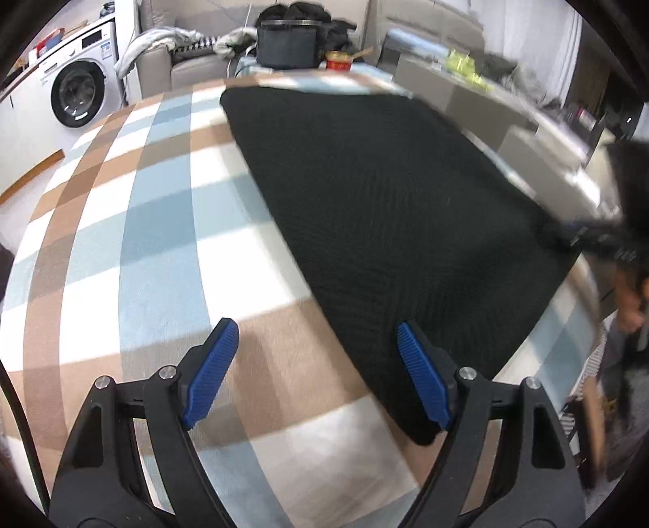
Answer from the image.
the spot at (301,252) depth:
16.8 centimeters
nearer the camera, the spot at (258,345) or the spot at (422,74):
the spot at (258,345)
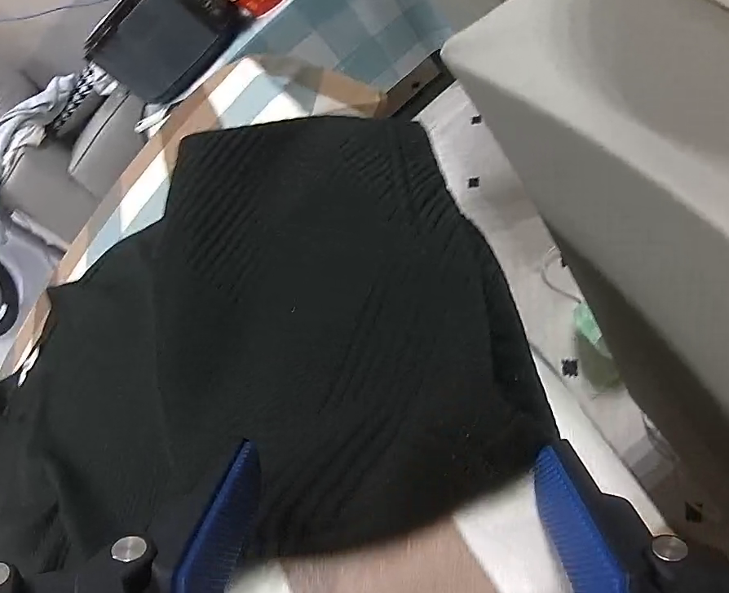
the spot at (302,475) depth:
16.1 centimeters
